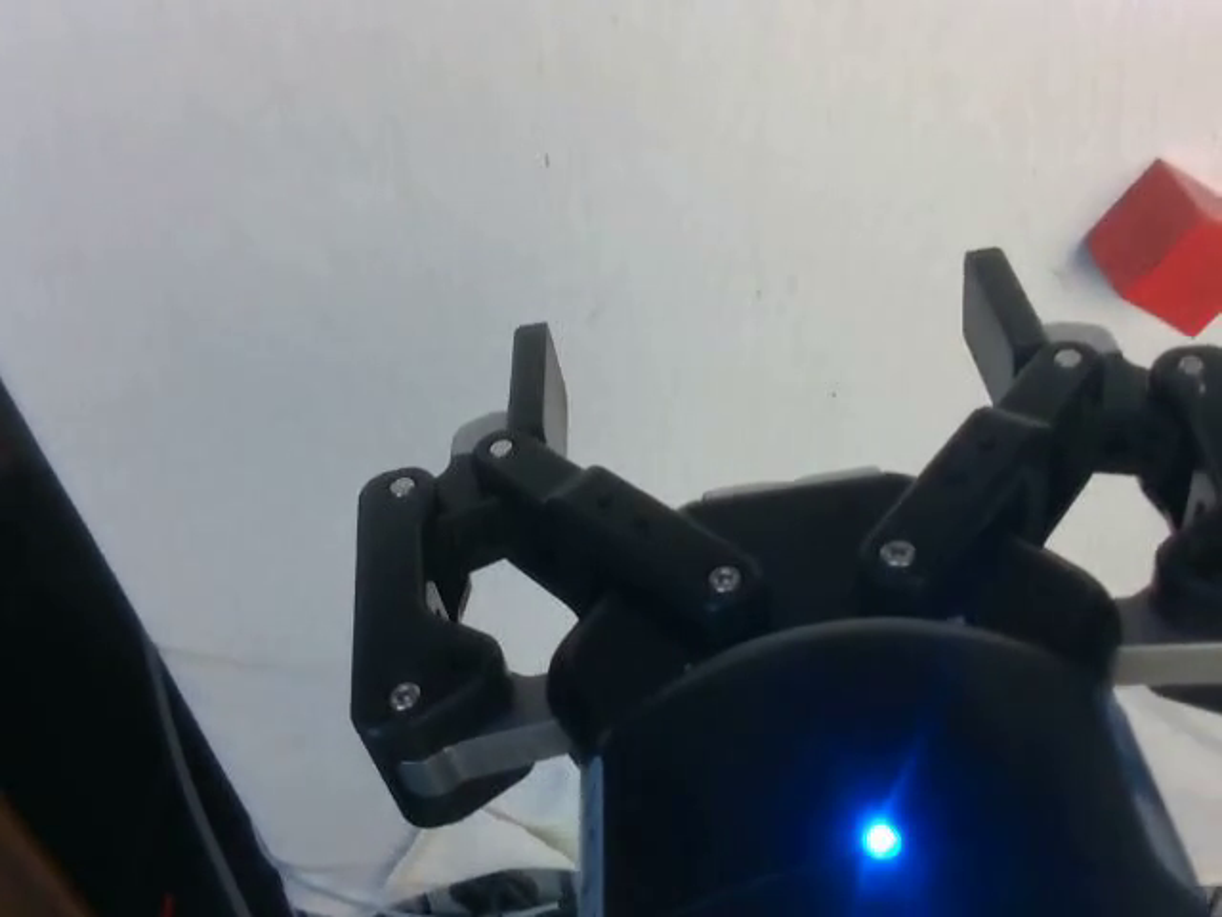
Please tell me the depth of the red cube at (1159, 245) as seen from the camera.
approx. 51.5 centimetres
